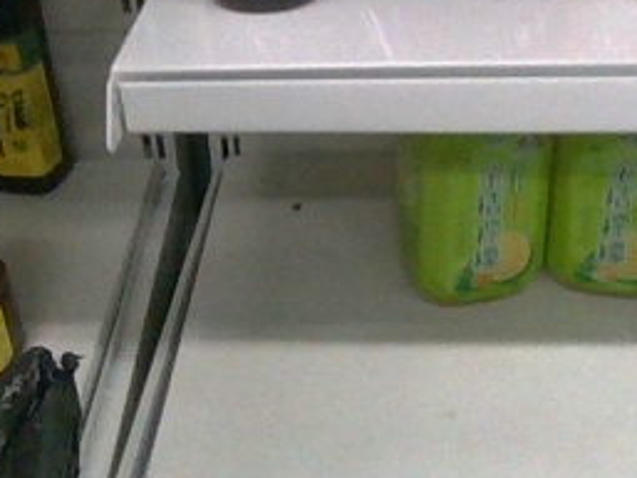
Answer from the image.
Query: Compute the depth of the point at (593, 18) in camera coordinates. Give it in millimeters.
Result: In camera coordinates, the point at (593, 18) has a depth of 519 mm.
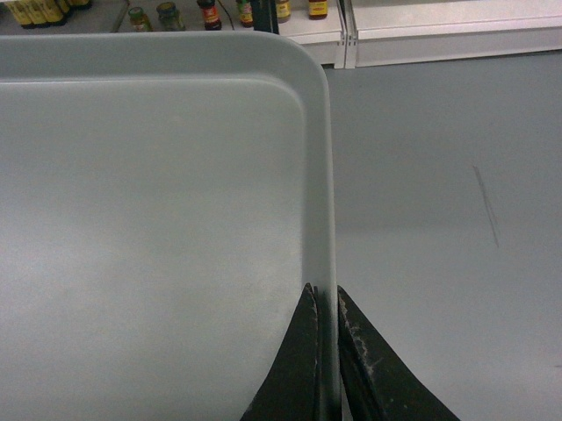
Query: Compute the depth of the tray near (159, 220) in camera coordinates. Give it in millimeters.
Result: In camera coordinates, the tray near (159, 220) has a depth of 119 mm.
